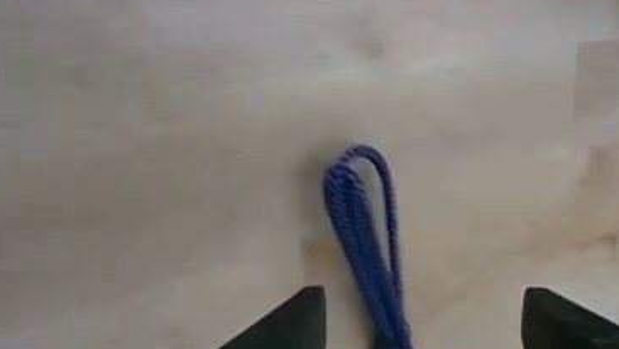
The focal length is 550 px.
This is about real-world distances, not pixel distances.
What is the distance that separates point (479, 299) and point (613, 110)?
9.9 centimetres

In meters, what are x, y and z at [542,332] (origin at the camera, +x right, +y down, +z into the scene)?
(0.040, 0.027, 0.089)

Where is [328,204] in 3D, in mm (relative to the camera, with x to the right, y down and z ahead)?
(6, 9, 168)

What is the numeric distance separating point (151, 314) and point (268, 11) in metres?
0.090

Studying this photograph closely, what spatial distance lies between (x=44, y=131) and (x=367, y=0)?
9.3cm

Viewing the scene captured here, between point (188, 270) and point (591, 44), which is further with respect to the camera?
point (591, 44)

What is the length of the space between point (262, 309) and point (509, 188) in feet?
0.344

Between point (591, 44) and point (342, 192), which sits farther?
point (591, 44)

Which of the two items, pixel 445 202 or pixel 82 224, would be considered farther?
pixel 445 202

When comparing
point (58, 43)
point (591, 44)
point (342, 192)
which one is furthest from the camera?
point (591, 44)

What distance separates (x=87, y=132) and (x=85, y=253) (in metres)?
0.031

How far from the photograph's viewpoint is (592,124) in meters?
0.218

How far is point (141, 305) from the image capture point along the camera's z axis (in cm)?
15.7

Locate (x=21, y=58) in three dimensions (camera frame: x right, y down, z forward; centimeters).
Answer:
(-6.4, -2.6, 13.4)

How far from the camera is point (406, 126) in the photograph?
7.10 inches

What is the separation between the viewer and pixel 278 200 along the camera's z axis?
16.7cm

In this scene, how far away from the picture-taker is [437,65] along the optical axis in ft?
0.589

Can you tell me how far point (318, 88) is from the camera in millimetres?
165

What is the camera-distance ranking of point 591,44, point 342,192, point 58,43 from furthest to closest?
point 591,44 > point 342,192 > point 58,43

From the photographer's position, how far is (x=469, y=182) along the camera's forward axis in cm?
19.7

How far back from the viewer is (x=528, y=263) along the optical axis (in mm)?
221

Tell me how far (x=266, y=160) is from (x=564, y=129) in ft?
0.411

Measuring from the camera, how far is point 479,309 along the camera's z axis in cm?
21.5
